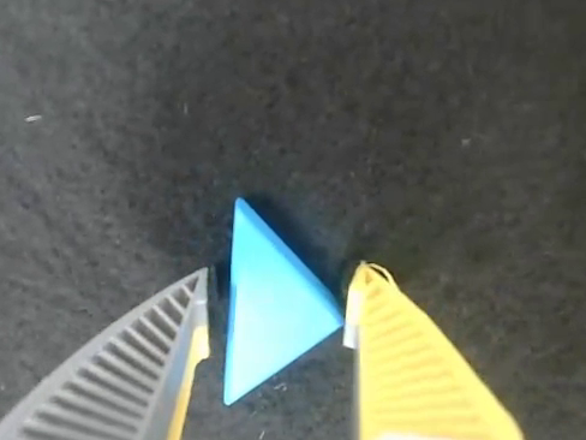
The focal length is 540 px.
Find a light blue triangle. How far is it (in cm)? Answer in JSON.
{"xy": [271, 304], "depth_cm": 10.9}
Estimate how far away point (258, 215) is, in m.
0.110
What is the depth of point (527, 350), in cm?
12.0
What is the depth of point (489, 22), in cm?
9.4
